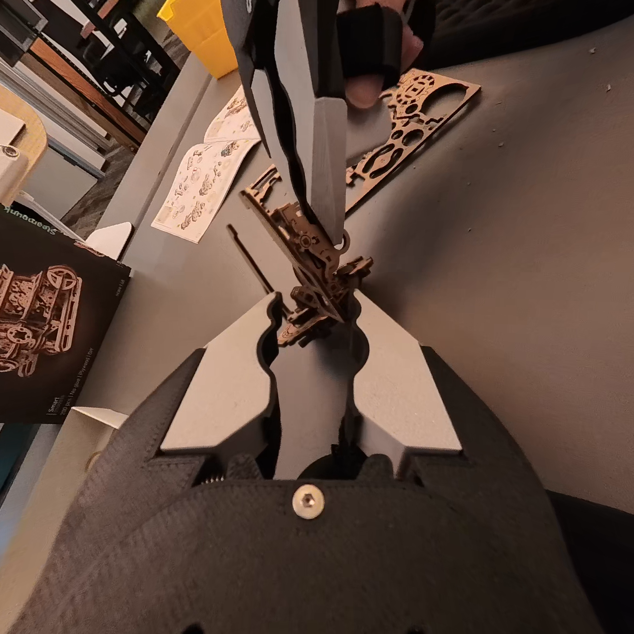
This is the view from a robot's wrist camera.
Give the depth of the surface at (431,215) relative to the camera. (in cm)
The surface at (431,215) has a depth from the camera of 17.9 centimetres.
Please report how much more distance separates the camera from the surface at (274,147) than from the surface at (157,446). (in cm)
The distance from the camera to the surface at (274,147) exceeds that to the surface at (157,446) by 8.9 centimetres.
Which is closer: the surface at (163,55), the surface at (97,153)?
Of the surface at (163,55) and the surface at (97,153), the camera is closer to the surface at (163,55).
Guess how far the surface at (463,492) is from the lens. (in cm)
Judging by eye, the surface at (463,492) is 5.5 centimetres from the camera.
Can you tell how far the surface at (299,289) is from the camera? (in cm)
The surface at (299,289) is at a depth of 14.4 centimetres.
